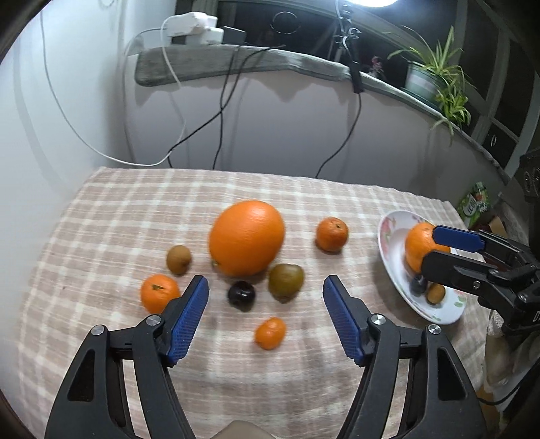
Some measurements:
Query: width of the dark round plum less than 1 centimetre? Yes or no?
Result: No
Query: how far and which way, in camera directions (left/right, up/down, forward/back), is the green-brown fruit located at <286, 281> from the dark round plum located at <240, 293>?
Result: 3.9 centimetres right / 0.9 centimetres up / 0.9 centimetres forward
